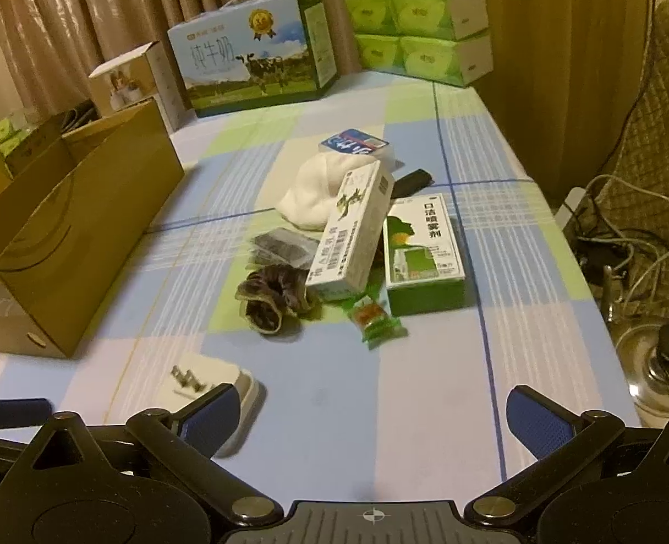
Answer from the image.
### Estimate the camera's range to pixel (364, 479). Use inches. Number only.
8.7

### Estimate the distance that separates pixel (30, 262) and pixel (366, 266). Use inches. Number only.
12.3

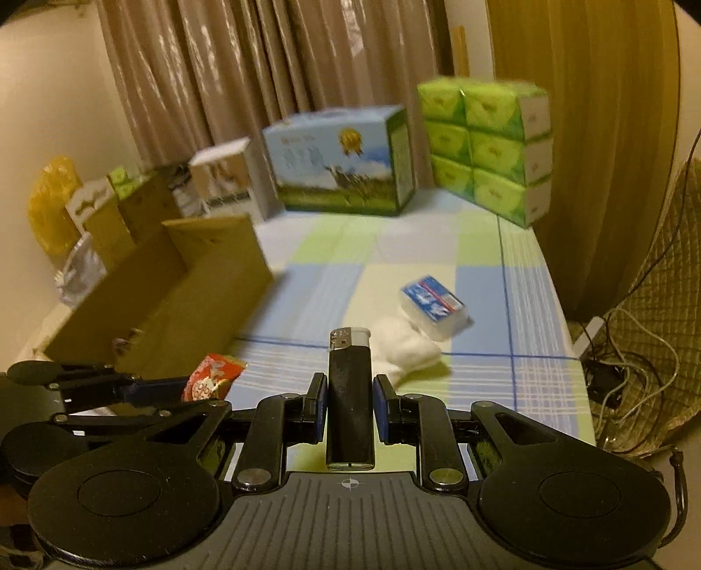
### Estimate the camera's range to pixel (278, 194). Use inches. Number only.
28.1

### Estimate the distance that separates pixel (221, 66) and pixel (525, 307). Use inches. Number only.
66.3

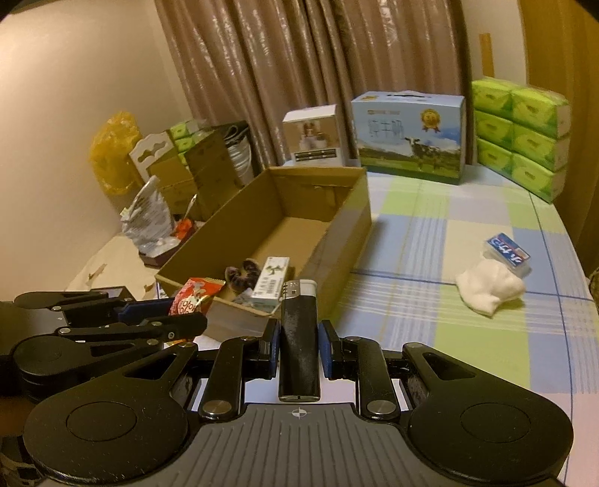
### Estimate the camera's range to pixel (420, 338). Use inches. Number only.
13.8

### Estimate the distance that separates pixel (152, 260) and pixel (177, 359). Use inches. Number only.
46.7

